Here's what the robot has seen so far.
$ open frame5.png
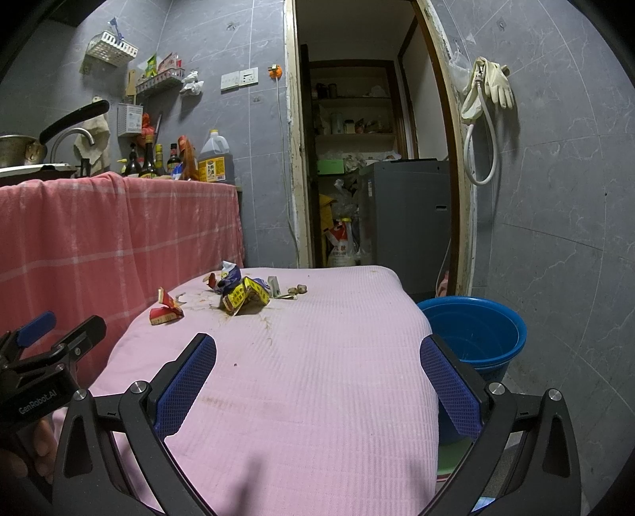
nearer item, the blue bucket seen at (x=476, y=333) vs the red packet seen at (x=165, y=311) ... red packet
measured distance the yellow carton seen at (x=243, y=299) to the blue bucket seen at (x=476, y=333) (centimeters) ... 53.0
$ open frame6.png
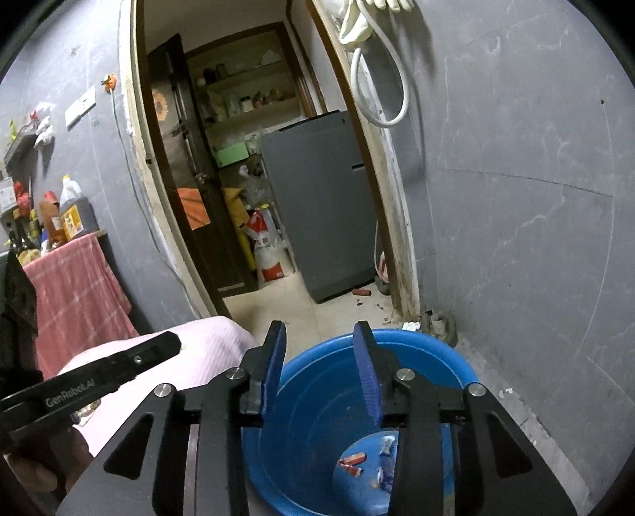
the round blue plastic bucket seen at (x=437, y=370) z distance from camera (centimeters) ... 25.3
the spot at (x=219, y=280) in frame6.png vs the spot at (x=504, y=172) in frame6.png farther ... spot at (x=219, y=280) in frame6.png
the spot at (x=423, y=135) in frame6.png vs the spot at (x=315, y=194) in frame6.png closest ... spot at (x=423, y=135) in frame6.png
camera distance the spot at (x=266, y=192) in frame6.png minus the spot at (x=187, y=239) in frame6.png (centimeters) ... 87.3
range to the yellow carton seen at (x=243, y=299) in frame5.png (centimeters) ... 31.5
